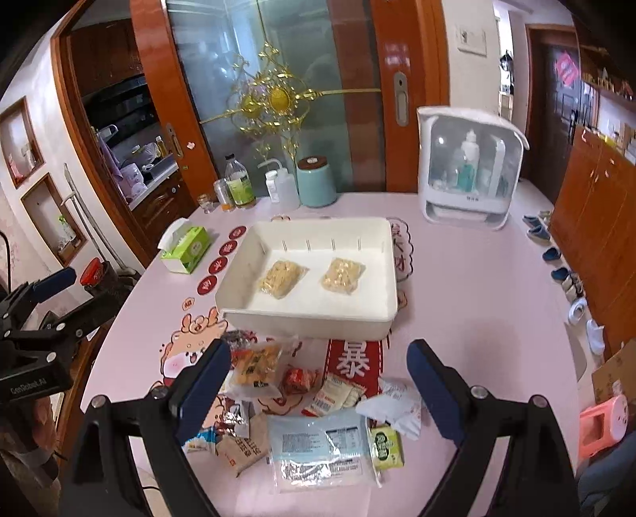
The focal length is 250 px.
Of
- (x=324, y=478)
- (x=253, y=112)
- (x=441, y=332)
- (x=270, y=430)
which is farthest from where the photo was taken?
(x=253, y=112)

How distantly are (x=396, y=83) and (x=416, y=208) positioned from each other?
0.371 metres

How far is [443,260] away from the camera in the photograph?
0.501 metres

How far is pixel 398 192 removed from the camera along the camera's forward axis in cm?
74.1

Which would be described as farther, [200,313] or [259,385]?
[200,313]

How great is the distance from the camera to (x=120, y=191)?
3.283 ft

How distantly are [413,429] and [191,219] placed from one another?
3.052 feet

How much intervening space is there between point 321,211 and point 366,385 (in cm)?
50.2

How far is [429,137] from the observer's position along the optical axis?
16.87 inches

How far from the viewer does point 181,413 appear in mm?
62

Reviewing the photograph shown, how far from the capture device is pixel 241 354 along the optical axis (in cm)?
38.2

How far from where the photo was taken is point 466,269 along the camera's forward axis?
0.471 m

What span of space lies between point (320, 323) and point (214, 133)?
746 millimetres

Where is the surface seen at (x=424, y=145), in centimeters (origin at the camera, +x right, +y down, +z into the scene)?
(24.3, -29.5, 46.5)

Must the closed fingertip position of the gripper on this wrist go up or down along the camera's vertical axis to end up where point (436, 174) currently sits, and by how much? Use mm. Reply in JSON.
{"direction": "up", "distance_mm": 271}

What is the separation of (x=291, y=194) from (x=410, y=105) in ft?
1.456

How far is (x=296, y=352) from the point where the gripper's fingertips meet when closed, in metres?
0.304

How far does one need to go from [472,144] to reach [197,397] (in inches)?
25.51

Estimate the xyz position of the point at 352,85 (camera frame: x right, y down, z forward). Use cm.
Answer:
(9.4, -52.9, 52.7)

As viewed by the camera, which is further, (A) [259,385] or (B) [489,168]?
(B) [489,168]

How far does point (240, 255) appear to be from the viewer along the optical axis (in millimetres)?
502

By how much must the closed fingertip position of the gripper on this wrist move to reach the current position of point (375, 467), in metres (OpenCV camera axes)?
(0.075, 0.226, 0.117)

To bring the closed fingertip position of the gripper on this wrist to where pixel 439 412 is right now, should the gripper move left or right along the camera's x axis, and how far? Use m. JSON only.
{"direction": "right", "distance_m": 0.045}

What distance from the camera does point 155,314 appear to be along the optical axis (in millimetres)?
522

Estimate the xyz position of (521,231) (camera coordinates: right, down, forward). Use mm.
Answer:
(591, -123, 518)

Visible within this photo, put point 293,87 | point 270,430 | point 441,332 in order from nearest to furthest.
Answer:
point 270,430
point 441,332
point 293,87
